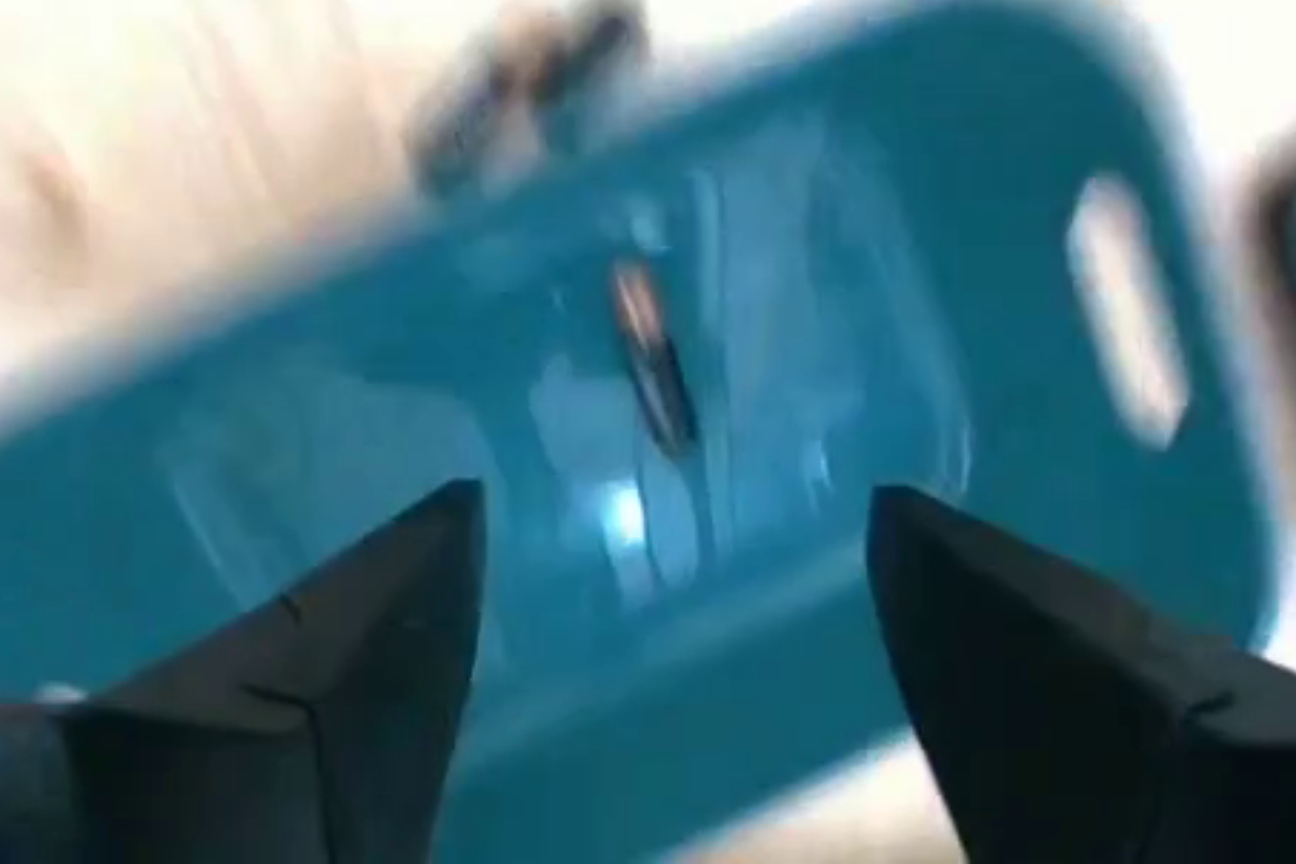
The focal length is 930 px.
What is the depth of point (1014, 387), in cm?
22.9
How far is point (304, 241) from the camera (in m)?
0.20
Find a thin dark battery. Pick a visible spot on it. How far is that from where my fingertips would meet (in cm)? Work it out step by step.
Where the fingertips would meet: at (687, 513), depth ≈ 10.9 cm
Thin dark battery: at (650, 356), depth ≈ 21.2 cm
Ahead = object depth - fingertip depth = 21.2 - 10.9 = 10.3 cm
Right of the fingertips ≈ 0.2 cm
Down from the fingertips ≈ -1.8 cm
Straight-line distance = sqrt(ahead^2 + right^2 + down^2) = sqrt(10.3^2 + 0.2^2 + (-1.8)^2) = 10.5 cm
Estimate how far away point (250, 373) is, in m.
0.20
